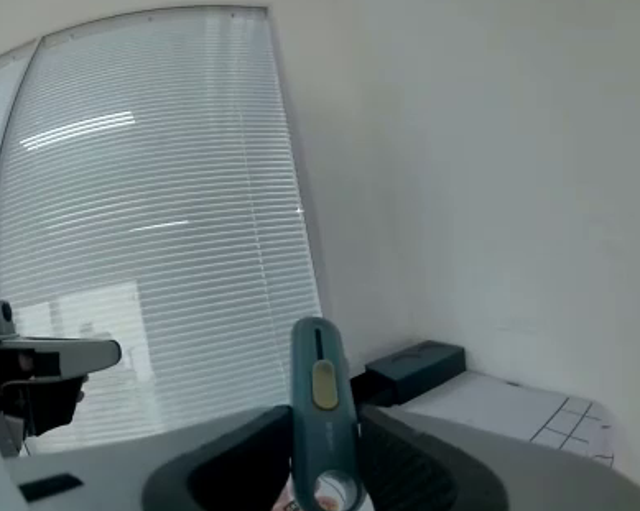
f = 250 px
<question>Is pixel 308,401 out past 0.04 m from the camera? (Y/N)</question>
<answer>Y</answer>
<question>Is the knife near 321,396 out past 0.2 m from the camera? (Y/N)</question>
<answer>N</answer>
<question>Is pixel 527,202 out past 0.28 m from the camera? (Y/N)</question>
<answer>Y</answer>
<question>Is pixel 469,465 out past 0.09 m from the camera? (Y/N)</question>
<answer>N</answer>
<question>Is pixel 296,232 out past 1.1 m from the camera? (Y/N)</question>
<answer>N</answer>
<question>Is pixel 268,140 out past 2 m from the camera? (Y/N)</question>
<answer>N</answer>
